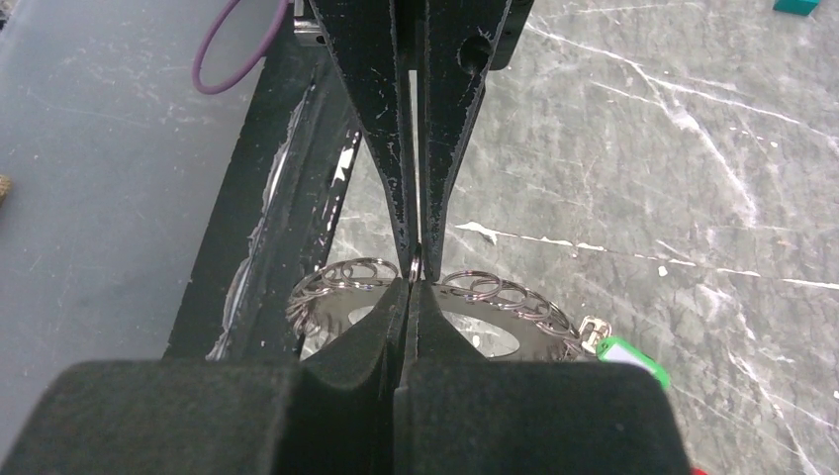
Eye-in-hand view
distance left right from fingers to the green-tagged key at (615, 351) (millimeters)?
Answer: About 133 millimetres right, I think.
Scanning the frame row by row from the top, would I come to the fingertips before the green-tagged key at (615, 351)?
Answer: Yes.
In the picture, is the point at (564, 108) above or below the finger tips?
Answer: The point at (564, 108) appears above the finger tips in the picture.
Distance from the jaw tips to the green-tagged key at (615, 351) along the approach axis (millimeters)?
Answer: 45 millimetres in the pointing direction.
